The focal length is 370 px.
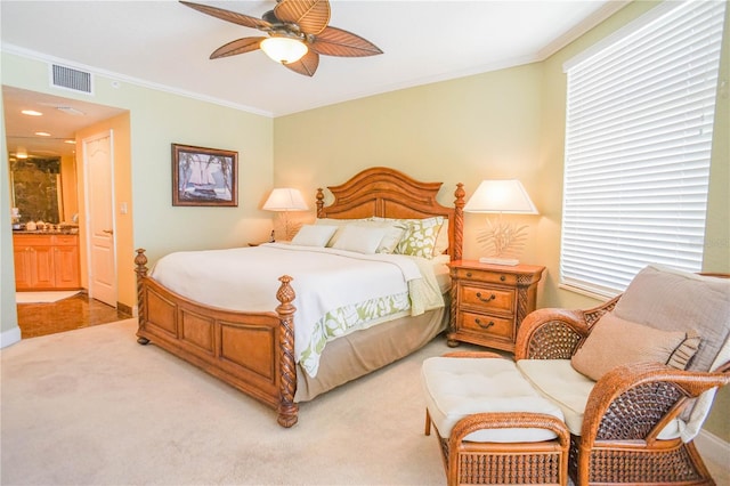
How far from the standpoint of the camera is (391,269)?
9.54ft

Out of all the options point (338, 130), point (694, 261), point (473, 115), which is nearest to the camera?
point (694, 261)

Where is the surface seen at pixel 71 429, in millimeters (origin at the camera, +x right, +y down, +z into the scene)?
(-1632, 1036, 2074)

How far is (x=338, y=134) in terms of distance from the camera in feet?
15.8

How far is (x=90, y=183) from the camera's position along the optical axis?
4.84 m

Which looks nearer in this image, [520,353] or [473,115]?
[520,353]

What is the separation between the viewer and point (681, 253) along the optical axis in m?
2.04

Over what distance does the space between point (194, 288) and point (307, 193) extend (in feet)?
8.72

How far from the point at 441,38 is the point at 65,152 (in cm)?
687

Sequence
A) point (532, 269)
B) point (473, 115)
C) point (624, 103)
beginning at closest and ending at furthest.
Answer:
point (624, 103)
point (532, 269)
point (473, 115)

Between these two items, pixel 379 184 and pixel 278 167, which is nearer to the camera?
pixel 379 184

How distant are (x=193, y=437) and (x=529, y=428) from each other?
1.71 meters

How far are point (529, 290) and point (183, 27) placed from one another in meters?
3.41

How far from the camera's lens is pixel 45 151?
6453 mm

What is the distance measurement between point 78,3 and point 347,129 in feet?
9.11

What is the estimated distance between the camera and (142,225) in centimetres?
420

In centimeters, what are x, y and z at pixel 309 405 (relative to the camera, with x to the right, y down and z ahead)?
(-35, 103, 237)

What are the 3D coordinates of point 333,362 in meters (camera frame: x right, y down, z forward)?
(-0.20, 0.76, 2.39)

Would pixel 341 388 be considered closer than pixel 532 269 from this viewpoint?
Yes

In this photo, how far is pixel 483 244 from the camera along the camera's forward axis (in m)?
3.73

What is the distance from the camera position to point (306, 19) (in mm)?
2180

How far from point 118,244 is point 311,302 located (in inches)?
137

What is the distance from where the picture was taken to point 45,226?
5820 millimetres
